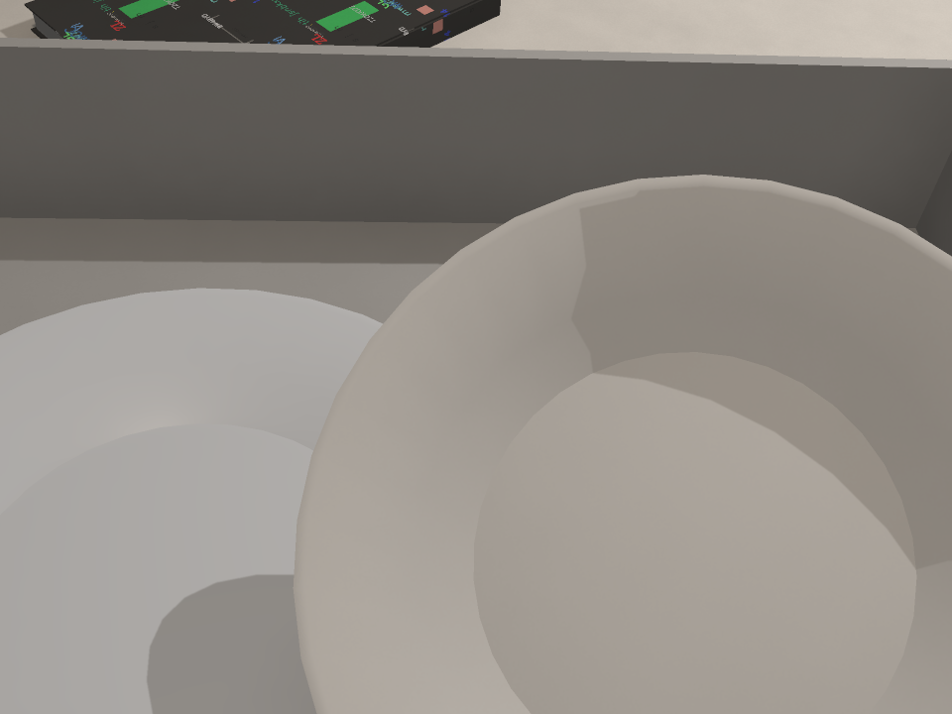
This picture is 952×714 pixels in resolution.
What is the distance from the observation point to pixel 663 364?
0.289 metres

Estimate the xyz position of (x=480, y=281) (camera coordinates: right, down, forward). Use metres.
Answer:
(0.001, -0.019, 0.286)

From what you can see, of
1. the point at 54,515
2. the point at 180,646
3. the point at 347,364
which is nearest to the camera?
the point at 180,646

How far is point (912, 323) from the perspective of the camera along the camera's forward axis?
0.269 meters

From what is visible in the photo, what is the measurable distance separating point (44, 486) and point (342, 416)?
0.108m

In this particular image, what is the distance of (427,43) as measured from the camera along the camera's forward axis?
1.647 feet

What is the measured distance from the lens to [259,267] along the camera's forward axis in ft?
1.311

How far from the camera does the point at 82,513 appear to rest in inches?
12.68

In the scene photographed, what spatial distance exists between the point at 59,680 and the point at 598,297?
6.69 inches

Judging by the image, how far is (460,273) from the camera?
0.285 m

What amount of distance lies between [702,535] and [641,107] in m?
0.172

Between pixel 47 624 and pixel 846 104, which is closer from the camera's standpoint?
pixel 47 624

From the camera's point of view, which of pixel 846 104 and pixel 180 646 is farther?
pixel 846 104

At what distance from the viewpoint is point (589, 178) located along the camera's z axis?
409 mm

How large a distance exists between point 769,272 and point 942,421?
0.178 ft

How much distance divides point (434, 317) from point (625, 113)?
0.466 feet

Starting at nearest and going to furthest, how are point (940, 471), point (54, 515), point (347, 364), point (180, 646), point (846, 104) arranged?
1. point (940, 471)
2. point (180, 646)
3. point (54, 515)
4. point (347, 364)
5. point (846, 104)

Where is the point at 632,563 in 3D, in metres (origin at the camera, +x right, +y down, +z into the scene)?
(0.038, 0.051, 0.275)

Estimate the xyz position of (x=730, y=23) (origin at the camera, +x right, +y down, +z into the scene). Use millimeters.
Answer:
(121, -159, 534)

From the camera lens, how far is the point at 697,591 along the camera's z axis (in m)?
0.271

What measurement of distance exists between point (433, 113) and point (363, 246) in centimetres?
5.7

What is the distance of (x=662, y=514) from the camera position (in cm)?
27.8

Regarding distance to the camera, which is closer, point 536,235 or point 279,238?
point 536,235
